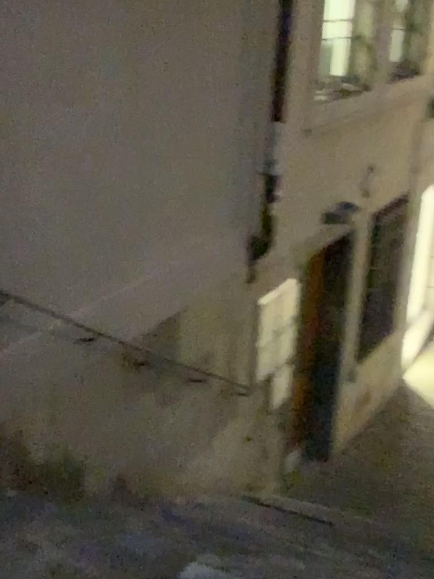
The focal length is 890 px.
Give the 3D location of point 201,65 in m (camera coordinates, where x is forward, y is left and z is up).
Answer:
(4.39, 0.08, 1.10)

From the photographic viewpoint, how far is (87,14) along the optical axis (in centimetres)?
348

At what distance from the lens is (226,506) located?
15.4 ft

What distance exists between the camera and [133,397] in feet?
14.4

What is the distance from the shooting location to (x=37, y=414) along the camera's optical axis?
3709 mm

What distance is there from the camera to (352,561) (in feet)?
13.1

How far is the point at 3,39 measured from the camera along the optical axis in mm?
3095

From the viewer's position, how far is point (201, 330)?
489 cm

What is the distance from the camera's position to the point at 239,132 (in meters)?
4.93

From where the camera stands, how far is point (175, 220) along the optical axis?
4.49m

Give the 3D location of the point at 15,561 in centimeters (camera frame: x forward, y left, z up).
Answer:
(262, 59, -79)
